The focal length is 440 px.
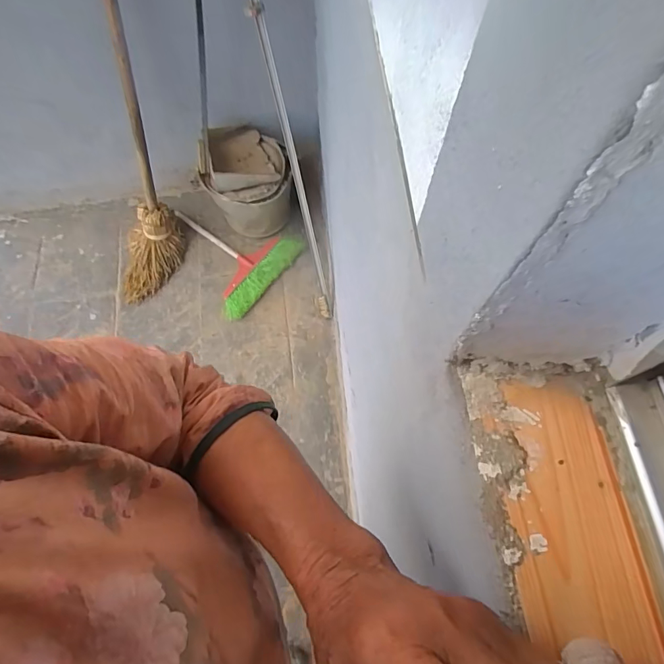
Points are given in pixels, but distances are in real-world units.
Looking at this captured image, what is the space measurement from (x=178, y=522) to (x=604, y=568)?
24.1 centimetres

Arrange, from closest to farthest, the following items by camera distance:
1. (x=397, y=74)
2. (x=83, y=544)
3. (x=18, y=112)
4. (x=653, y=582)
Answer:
1. (x=83, y=544)
2. (x=653, y=582)
3. (x=397, y=74)
4. (x=18, y=112)

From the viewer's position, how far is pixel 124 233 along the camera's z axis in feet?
5.846

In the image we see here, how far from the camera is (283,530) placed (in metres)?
0.253

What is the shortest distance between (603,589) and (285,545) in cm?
16.7

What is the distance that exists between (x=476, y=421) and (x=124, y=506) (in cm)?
21.0

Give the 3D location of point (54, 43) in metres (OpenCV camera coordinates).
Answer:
(-0.797, -0.828, 1.250)

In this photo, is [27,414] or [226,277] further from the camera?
[226,277]

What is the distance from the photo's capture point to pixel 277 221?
1.656m

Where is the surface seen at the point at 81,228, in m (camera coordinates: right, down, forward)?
(-1.057, -0.434, 1.830)

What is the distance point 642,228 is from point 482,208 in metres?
0.067

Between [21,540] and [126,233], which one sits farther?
[126,233]

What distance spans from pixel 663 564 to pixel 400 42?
367 millimetres

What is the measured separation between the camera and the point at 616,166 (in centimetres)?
13.0

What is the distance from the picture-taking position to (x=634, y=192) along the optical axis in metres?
0.140

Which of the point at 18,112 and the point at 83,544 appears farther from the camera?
the point at 18,112

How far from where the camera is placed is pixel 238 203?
61.45 inches

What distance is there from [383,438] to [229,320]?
75.3 centimetres

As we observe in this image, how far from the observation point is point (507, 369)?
28.0cm

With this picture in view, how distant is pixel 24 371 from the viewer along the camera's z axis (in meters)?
0.233

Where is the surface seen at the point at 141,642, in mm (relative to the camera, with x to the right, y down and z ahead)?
(-86, 140, 195)

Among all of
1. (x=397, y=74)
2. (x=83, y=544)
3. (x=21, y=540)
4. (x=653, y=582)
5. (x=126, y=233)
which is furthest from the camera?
(x=126, y=233)

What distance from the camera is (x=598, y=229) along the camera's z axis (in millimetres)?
157
